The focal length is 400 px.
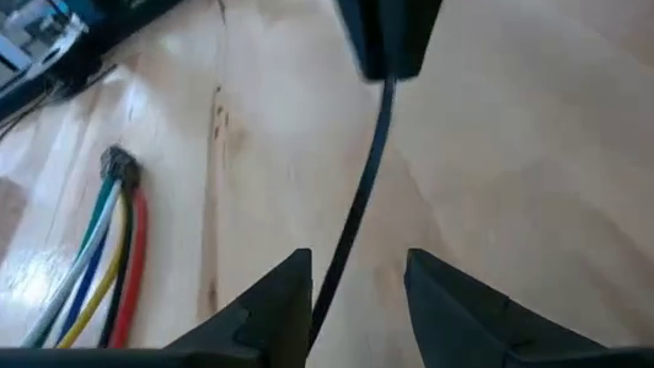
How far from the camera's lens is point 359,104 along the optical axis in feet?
0.647

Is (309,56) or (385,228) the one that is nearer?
(385,228)

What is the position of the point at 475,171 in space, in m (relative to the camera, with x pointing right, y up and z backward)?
(0.053, 0.004, -0.144)

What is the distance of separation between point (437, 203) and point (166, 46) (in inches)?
13.21

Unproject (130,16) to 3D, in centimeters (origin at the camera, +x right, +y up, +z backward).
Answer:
(-21.8, 18.5, -44.6)

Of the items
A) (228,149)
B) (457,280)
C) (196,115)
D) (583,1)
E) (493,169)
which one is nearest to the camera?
(457,280)

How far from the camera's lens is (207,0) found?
412mm

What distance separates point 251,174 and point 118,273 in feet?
0.266

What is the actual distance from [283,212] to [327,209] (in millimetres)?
22

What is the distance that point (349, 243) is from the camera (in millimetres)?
150

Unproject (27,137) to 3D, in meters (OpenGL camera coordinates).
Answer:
(-0.308, 0.048, -0.407)

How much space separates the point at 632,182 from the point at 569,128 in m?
0.028

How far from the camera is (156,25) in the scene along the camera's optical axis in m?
0.439

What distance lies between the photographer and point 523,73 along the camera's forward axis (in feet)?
0.531

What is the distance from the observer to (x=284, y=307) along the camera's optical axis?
7.1cm

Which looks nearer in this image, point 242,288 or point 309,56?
point 242,288

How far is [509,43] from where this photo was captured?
0.176m

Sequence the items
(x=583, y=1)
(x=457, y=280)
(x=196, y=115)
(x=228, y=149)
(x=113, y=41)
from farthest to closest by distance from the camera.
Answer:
(x=113, y=41) > (x=196, y=115) > (x=228, y=149) > (x=583, y=1) > (x=457, y=280)

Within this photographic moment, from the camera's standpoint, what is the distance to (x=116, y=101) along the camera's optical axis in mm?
353

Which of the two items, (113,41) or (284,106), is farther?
(113,41)

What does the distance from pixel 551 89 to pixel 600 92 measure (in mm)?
16

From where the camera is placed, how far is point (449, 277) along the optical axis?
0.084 m

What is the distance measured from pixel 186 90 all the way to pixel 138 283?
0.161m
